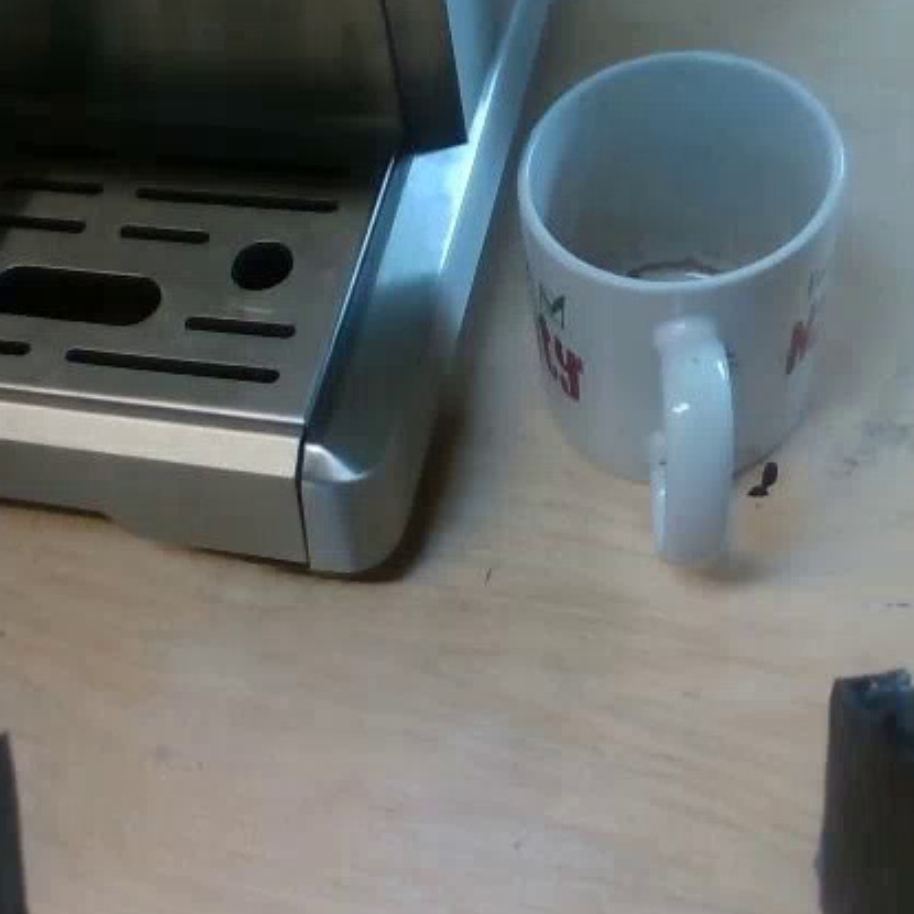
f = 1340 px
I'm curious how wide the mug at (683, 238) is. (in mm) 82 millimeters
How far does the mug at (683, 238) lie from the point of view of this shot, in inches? 16.4 inches
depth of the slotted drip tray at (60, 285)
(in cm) 41.8 centimeters
